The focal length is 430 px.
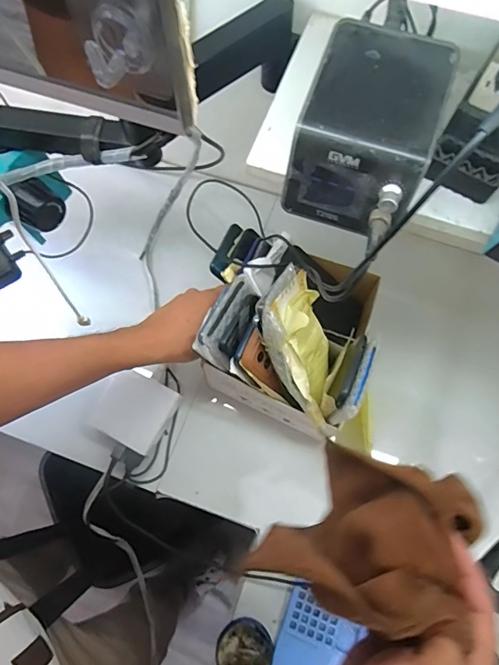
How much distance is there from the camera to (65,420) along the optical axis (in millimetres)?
562

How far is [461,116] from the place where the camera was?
1.087ft

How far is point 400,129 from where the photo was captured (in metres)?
0.278

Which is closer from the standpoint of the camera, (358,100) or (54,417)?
(358,100)

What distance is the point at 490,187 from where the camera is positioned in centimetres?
33.7

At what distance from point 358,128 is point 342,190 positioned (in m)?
0.044

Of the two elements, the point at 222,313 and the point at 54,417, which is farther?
the point at 54,417

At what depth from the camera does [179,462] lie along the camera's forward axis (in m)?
0.553

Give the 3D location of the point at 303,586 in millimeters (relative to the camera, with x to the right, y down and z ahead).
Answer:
(62, 292, 491)

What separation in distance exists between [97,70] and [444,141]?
0.294m

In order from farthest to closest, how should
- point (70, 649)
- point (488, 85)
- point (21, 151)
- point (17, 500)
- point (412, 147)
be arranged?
point (17, 500), point (70, 649), point (21, 151), point (488, 85), point (412, 147)

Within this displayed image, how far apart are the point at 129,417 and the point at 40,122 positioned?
33.9cm

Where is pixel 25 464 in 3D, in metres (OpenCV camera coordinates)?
(-0.677, 0.399, 1.296)

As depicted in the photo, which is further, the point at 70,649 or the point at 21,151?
the point at 70,649

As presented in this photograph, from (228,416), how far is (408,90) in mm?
423

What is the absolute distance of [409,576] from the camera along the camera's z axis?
26.3 cm

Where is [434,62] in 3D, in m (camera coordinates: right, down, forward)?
(0.127, -0.185, 0.293)

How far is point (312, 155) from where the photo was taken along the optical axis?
29.6 cm

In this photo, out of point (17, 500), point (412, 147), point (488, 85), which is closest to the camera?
point (412, 147)

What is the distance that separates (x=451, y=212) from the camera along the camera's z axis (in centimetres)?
34.7

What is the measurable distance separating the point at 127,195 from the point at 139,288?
0.161 m

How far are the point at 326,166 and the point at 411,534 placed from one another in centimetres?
25.1

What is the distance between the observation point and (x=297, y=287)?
0.437 meters
